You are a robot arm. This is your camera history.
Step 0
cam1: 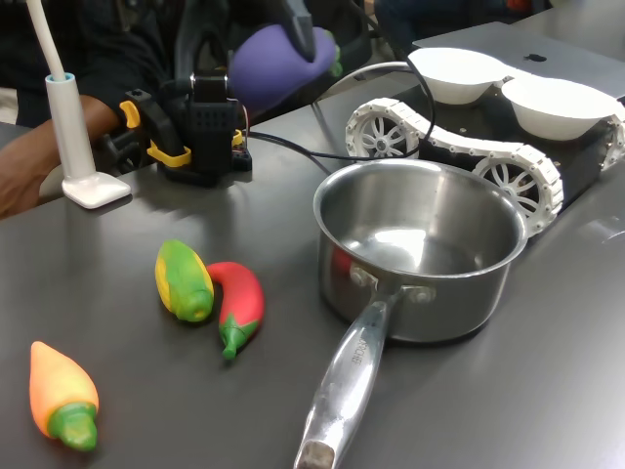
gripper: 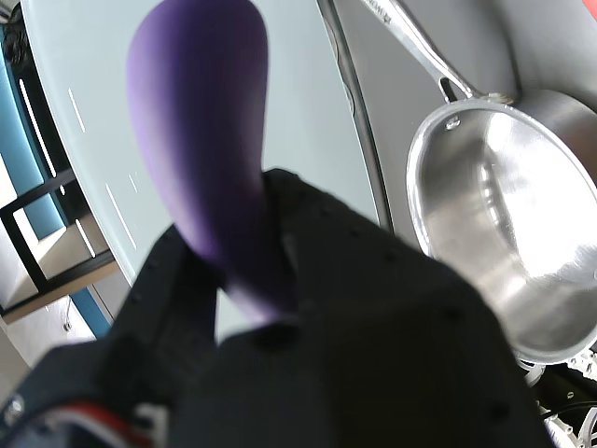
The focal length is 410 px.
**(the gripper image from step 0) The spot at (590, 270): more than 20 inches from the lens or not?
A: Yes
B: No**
B: No

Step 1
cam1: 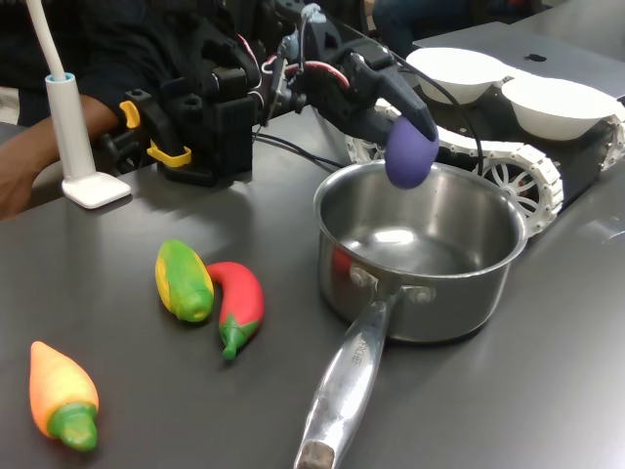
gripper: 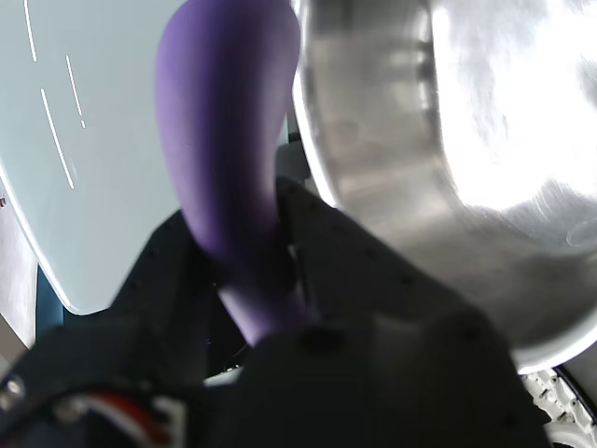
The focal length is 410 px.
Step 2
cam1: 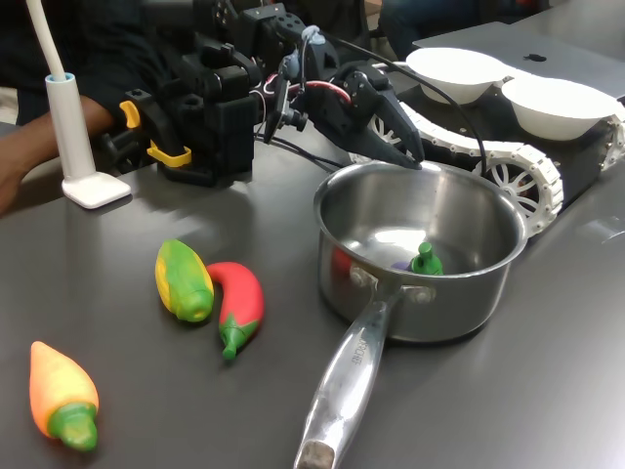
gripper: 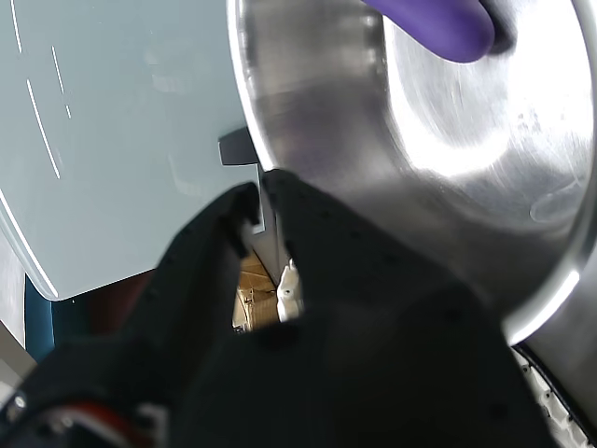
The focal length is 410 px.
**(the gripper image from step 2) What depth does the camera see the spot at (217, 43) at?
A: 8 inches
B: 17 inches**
B: 17 inches

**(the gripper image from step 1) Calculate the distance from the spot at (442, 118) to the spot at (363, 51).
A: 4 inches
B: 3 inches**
B: 3 inches

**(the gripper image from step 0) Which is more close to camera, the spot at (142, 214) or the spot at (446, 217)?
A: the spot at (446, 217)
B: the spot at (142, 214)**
A: the spot at (446, 217)

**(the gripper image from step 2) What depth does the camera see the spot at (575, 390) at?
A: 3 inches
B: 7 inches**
B: 7 inches

